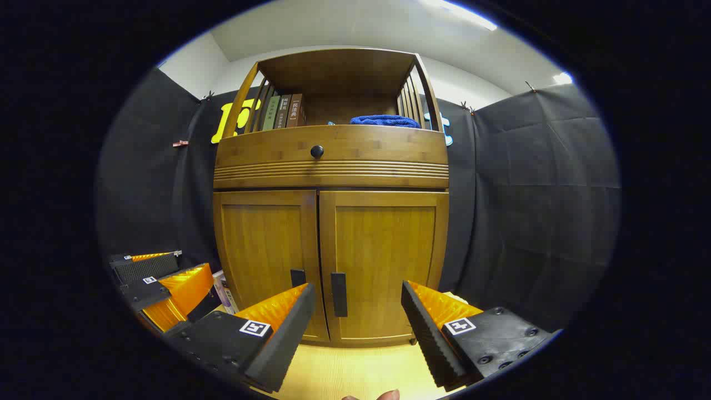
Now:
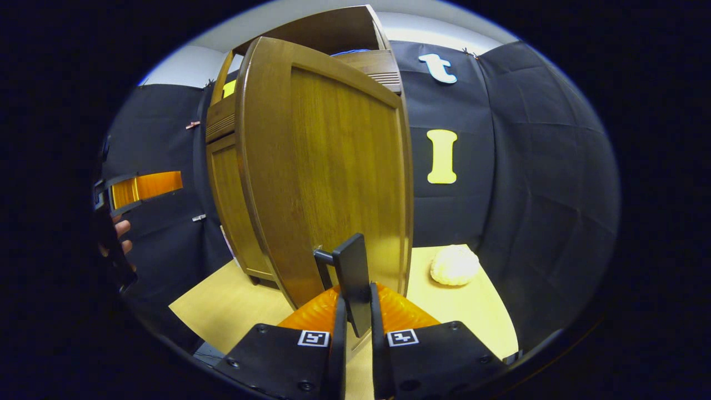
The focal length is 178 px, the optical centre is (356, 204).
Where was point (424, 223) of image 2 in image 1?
hidden
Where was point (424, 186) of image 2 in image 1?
hidden
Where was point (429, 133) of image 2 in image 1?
hidden
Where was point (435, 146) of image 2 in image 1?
hidden
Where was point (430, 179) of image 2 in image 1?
hidden
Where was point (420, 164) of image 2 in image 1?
hidden
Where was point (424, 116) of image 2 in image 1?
hidden
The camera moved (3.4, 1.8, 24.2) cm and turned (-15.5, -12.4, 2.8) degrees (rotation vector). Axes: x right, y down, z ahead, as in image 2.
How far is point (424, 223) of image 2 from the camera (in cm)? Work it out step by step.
In image 1: hidden, so can't triangulate
Depth: about 75.5 cm
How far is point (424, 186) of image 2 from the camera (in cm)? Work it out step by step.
In image 1: hidden, so can't triangulate
Depth: about 70.4 cm
